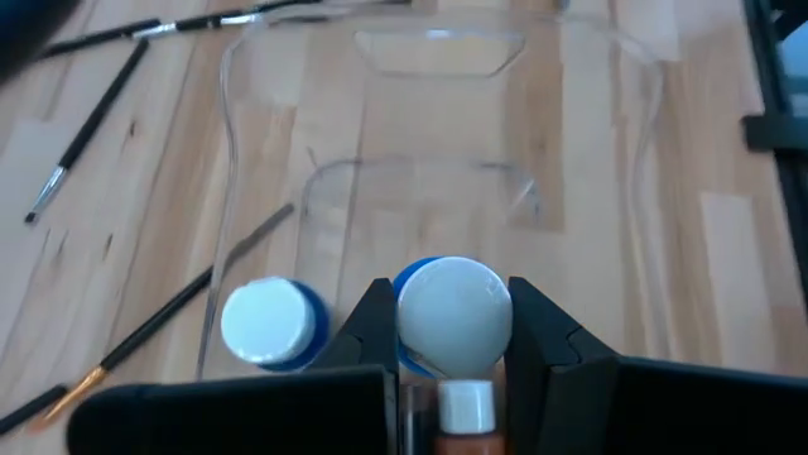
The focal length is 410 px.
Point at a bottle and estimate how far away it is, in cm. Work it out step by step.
Pixel: (470, 436)
Opposite edges: (439, 417), (495, 417)
Apparent size = 495 − 439 = 56 px
Actual size ≈ 2.6 cm
Distance from the camera = focal length × actual size / apparent size = 410 × 2.6 / 56 = 19.0 cm
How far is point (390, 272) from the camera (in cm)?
23.8
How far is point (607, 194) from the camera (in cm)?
25.8
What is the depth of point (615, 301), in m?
0.237
